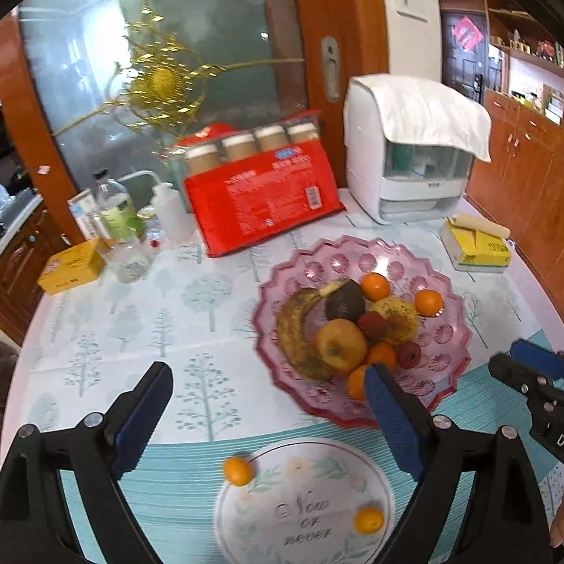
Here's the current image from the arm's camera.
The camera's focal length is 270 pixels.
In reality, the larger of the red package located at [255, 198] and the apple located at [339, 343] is the red package.
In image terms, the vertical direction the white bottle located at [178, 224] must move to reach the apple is down.
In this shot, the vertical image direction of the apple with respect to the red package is down.
